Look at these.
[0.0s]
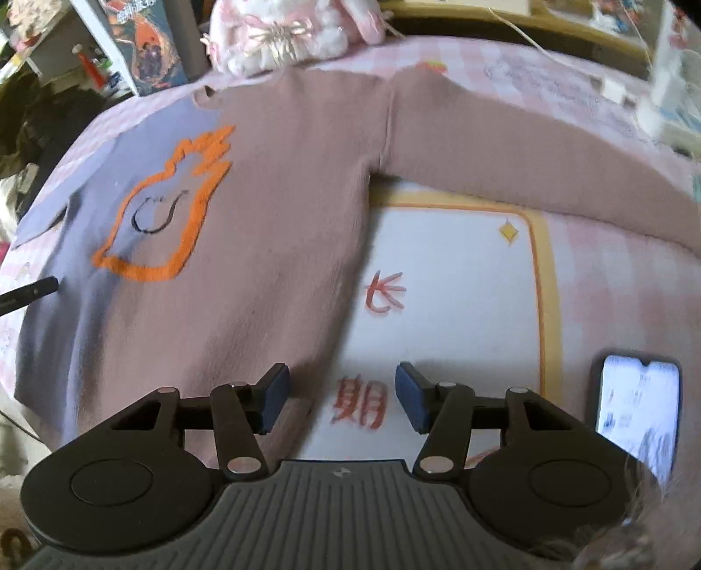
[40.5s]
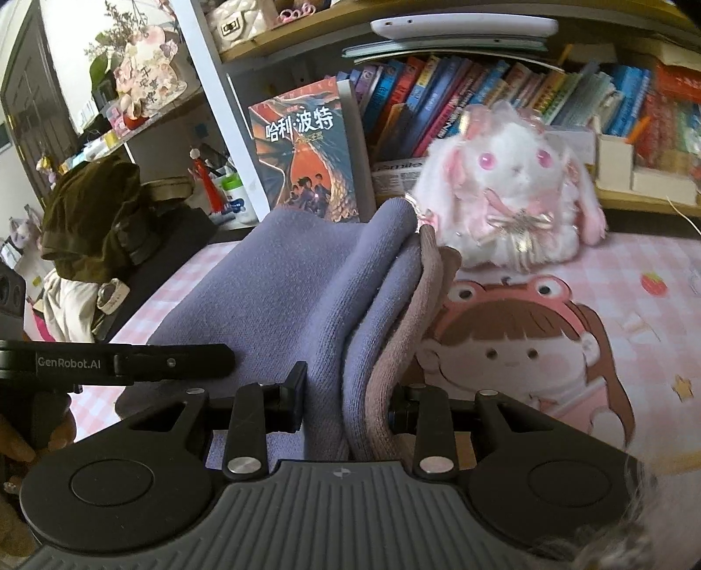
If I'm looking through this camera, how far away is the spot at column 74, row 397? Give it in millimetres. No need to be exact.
358
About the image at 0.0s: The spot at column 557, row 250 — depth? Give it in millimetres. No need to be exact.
169
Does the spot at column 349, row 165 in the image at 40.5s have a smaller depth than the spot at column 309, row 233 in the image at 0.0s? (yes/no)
no
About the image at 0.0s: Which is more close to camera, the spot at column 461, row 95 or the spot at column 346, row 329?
spot at column 346, row 329
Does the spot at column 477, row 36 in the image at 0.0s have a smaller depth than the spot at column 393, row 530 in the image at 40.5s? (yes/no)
no
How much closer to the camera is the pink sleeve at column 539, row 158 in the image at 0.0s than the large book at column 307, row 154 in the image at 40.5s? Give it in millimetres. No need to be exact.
218
